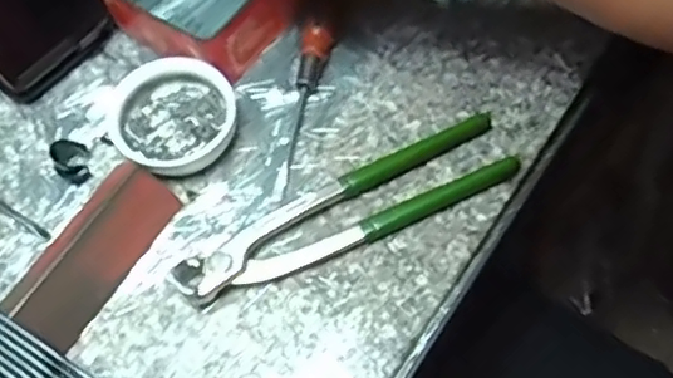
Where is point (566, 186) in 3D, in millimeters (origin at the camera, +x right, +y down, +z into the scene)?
(308, -3, 971)

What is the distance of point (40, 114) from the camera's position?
1.533 ft

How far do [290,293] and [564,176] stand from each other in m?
0.659

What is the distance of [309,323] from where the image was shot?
0.392 m

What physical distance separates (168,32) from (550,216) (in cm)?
67.3

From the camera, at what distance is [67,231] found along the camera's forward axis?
42.5 cm

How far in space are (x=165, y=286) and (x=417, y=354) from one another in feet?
0.471

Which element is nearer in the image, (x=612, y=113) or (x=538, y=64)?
(x=538, y=64)

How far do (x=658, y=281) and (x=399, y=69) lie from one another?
0.867 m

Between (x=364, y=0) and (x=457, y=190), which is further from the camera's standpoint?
(x=364, y=0)

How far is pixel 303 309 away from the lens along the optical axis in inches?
15.56

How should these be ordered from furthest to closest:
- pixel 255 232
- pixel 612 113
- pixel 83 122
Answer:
pixel 612 113, pixel 83 122, pixel 255 232

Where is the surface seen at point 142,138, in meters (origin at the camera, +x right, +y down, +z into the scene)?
(-0.116, -0.030, 0.442)

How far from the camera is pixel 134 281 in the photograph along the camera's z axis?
1.348 ft

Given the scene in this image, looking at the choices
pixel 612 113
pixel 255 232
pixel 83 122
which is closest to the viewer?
pixel 255 232

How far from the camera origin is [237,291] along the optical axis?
1.311 feet

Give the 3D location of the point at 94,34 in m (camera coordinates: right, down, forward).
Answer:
(-0.153, -0.098, 0.471)

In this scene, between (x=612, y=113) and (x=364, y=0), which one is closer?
(x=364, y=0)

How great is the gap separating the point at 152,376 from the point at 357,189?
0.150m

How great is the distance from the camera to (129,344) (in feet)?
1.285

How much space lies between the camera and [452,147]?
17.13 inches

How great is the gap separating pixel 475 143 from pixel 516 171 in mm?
30

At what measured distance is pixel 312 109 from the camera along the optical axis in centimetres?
45.4
